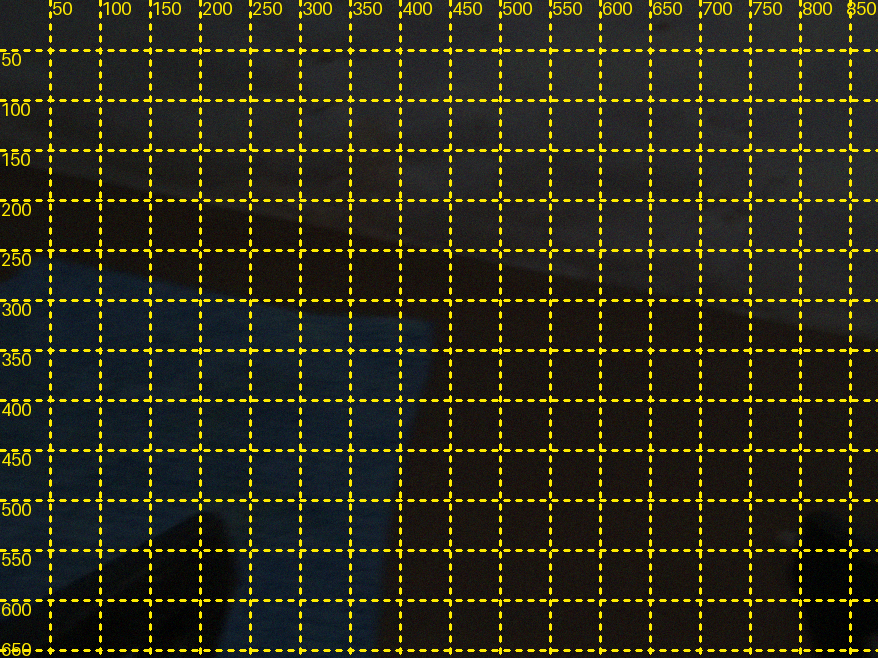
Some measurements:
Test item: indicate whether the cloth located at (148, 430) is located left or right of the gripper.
Left
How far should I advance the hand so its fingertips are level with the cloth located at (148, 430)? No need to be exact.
18 cm
